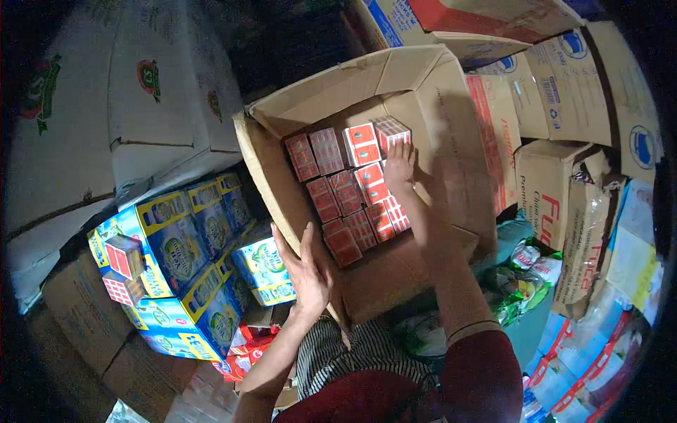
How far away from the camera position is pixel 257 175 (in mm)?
292

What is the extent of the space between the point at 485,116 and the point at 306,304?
2.271 ft

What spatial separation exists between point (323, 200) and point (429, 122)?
1.224 ft

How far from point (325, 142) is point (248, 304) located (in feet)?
2.050

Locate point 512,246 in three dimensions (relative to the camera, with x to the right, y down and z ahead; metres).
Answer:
(0.527, 0.104, 0.499)

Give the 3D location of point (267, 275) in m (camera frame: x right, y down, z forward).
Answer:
(-0.244, 0.217, 0.694)

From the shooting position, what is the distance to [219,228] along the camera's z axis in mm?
685

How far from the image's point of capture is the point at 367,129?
56.6 cm

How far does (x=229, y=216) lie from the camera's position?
0.798 metres

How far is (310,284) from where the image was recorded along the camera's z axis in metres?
0.317

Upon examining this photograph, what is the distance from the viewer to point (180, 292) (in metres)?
0.413

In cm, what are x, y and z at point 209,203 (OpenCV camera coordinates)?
(-45.1, -3.1, 66.5)

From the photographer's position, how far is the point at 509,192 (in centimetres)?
56.0

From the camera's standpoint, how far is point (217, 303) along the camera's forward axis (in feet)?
1.782

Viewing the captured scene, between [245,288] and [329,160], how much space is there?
1.793 ft

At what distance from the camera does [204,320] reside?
0.452 m
